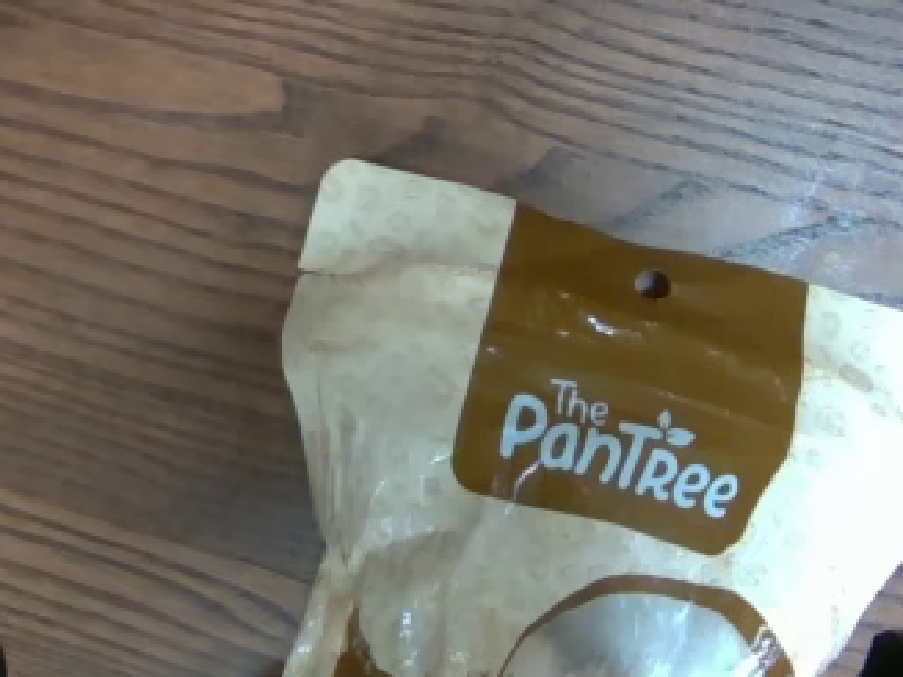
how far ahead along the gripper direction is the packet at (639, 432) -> About 8.8 centimetres, forward only.
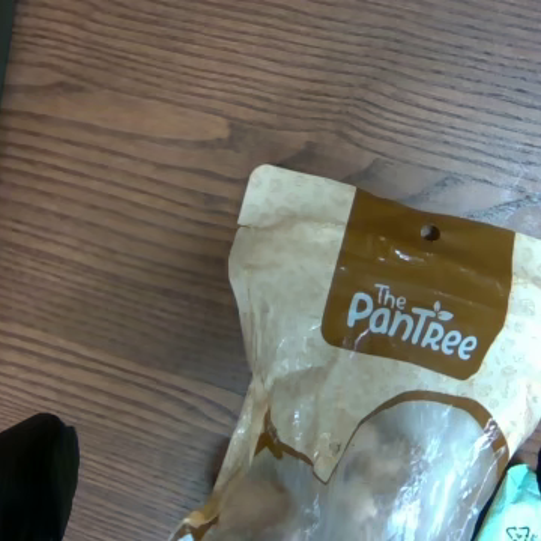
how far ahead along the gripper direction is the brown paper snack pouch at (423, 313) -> About 8.8 centimetres, forward only.
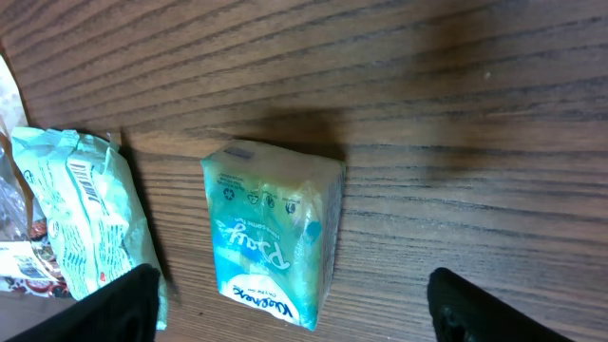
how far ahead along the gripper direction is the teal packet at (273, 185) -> About 2.2 centimetres, forward only.
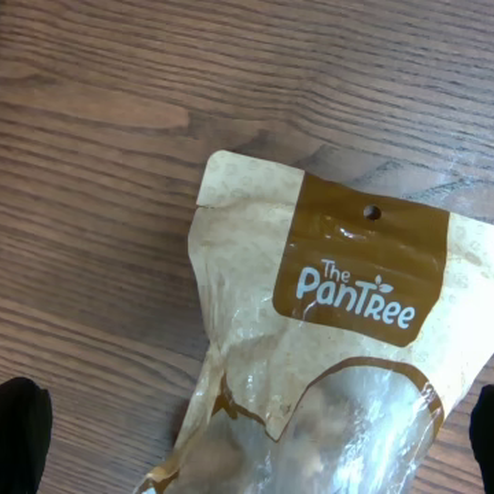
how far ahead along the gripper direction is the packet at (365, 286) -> About 8.8 centimetres, forward only.
